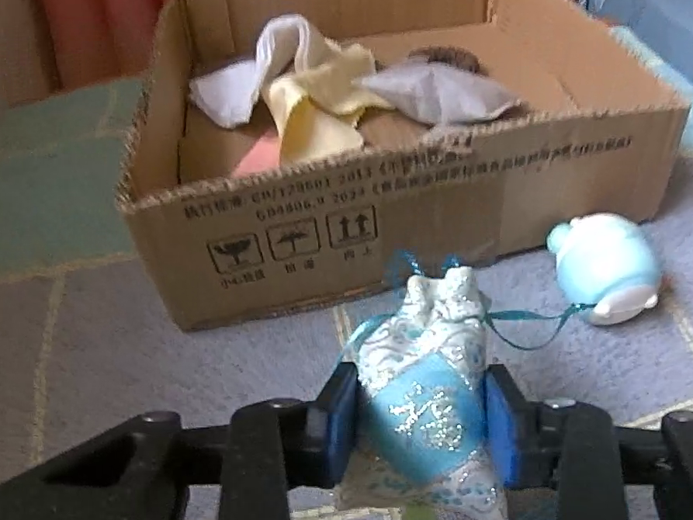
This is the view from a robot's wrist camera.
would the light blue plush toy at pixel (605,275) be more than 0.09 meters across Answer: No
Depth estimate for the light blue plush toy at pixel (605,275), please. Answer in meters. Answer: 0.233 meters
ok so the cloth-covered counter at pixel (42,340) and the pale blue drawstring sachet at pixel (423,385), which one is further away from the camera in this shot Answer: The cloth-covered counter
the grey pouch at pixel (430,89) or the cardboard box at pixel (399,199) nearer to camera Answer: The cardboard box
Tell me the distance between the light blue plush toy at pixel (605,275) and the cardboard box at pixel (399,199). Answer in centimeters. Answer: 9.1 centimeters
